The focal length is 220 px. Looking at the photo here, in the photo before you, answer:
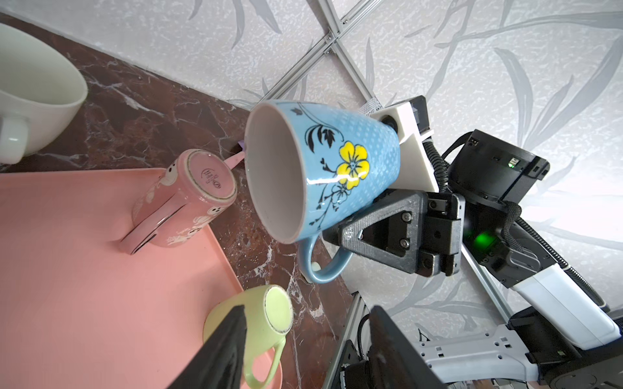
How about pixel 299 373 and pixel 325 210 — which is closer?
pixel 325 210

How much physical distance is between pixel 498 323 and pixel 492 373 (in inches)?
15.23

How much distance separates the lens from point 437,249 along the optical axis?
0.184 meters

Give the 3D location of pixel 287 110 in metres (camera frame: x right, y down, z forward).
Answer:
(-0.012, -0.040, 0.111)

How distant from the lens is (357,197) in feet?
0.443

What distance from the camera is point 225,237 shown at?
1.371ft

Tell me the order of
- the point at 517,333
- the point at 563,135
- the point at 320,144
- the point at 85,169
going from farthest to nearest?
the point at 563,135 → the point at 517,333 → the point at 85,169 → the point at 320,144

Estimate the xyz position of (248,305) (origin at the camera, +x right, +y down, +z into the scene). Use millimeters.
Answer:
(-79, 134, 280)

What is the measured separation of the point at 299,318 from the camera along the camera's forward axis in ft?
1.544

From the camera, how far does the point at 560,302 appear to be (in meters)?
0.249

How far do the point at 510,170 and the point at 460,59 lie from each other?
57.9 cm

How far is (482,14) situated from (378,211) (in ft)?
2.459

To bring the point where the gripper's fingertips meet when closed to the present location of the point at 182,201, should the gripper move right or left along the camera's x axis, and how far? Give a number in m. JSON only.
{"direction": "left", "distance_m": 0.150}

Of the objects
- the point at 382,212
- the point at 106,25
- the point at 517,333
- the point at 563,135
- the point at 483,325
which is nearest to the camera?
the point at 382,212

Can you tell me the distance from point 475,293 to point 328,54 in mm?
842

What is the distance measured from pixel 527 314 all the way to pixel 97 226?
0.649m

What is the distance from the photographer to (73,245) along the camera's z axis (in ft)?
0.772

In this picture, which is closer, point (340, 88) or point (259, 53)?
point (259, 53)

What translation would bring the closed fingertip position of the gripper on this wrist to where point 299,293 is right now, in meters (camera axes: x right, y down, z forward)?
(-0.024, 0.168, 0.418)

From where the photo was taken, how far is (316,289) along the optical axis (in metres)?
0.575

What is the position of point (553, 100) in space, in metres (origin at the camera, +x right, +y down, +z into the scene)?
(0.613, -0.219, 0.551)

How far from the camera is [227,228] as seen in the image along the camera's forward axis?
43.2 cm

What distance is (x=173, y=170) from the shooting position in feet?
0.861

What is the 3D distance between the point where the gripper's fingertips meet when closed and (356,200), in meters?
0.070

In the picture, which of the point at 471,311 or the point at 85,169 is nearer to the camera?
the point at 85,169

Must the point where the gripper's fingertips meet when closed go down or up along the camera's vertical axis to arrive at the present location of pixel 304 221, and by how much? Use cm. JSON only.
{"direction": "up", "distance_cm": 3.7}

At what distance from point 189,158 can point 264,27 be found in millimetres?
487
